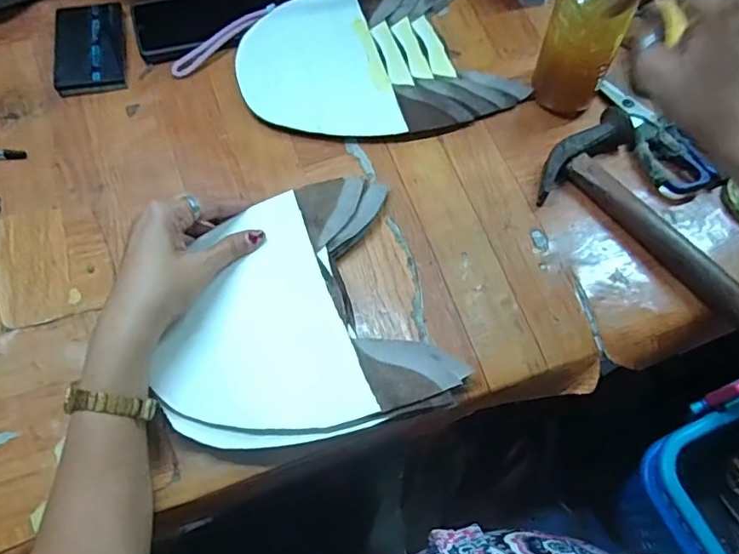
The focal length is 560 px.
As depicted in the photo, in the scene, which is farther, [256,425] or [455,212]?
[455,212]

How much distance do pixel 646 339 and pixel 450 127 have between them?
0.259m

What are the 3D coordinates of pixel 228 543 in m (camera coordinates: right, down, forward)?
(-0.141, 0.268, 0.551)

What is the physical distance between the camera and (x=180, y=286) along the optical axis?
0.391 metres

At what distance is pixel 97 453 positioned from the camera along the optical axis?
33.8 centimetres

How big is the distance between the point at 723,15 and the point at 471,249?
22.9 centimetres

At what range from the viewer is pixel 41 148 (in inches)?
20.88

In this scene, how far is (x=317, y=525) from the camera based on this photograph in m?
0.591

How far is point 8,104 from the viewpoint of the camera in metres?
0.556

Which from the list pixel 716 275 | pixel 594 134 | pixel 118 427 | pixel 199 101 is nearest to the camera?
pixel 118 427

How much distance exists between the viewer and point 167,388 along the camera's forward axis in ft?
1.276

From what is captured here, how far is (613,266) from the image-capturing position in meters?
0.475

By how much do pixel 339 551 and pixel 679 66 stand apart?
0.534m

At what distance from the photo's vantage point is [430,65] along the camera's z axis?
58.1 centimetres

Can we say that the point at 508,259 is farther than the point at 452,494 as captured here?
No

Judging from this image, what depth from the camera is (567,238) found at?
0.487 meters

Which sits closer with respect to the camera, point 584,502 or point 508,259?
point 508,259

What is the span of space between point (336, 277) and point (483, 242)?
132mm

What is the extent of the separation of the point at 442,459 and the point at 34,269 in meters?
0.437

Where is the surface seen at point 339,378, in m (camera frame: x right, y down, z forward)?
(-0.022, 0.074, 0.402)

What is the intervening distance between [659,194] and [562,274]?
132mm

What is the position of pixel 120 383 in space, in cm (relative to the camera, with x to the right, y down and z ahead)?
(-15.9, 6.8, 35.5)

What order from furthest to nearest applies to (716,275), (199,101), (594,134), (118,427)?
1. (199,101)
2. (594,134)
3. (716,275)
4. (118,427)
